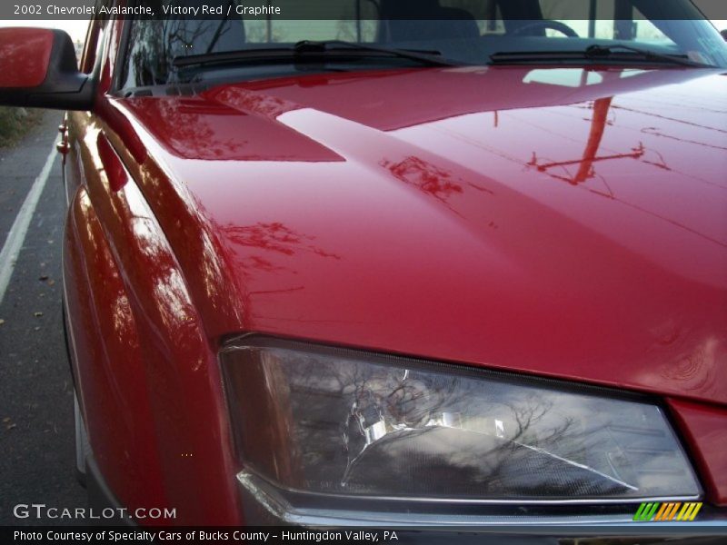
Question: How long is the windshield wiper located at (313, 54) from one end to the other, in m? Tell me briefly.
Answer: Around 0.53 m long.

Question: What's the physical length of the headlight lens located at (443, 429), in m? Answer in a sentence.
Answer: I'd guess 0.51 m.

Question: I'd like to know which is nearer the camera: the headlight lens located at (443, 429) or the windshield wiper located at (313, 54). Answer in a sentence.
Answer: It's the headlight lens.

